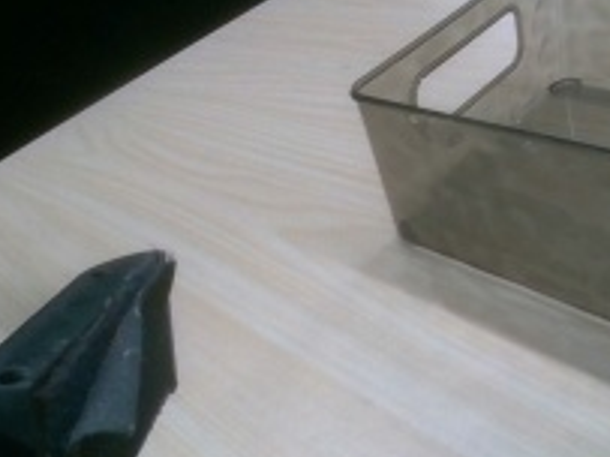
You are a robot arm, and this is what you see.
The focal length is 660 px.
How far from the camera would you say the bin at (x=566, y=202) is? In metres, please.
Roughly 0.205 metres.
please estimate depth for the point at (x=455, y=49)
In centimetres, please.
It's 29.4 centimetres away.
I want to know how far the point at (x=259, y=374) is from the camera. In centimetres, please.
Roughly 26.7 centimetres.
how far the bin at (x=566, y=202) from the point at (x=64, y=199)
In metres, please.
I'd say 0.336 metres.
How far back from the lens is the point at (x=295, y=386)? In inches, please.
Somewhere near 10.0 inches.
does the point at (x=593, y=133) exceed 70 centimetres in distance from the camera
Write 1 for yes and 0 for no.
0
